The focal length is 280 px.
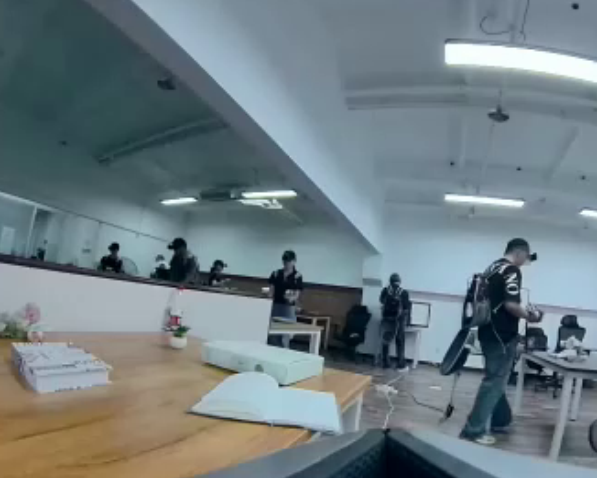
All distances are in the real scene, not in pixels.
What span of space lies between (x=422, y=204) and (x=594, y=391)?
4.47m

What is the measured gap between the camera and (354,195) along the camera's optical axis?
3737mm

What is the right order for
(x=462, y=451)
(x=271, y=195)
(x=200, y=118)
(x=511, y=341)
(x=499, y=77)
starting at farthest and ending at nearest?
(x=271, y=195)
(x=200, y=118)
(x=499, y=77)
(x=511, y=341)
(x=462, y=451)

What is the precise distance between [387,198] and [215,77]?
4074 millimetres

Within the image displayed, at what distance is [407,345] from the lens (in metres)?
4.29

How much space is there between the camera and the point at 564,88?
191.6 centimetres

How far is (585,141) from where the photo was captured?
7.604 feet

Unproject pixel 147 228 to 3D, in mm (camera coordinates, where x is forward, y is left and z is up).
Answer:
(6033, 3235, 309)

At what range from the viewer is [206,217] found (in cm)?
650.6

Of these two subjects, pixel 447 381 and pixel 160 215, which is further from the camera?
pixel 160 215

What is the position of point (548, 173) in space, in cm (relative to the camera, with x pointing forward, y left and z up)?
(317.9, -368.3, 123.5)

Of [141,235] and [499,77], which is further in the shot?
[141,235]

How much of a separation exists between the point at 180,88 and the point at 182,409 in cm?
395.0

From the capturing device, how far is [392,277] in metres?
4.42

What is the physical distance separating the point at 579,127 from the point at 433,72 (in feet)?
6.13

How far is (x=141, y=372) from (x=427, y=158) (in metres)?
4.35

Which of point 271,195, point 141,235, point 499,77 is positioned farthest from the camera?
point 141,235

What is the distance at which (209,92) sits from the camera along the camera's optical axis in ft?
5.63

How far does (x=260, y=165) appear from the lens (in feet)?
16.69

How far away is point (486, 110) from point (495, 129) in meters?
0.50

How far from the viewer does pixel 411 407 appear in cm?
230.4

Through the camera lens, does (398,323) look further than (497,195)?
Yes

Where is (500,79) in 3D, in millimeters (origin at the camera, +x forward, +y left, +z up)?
(2260, -1920, 1780)
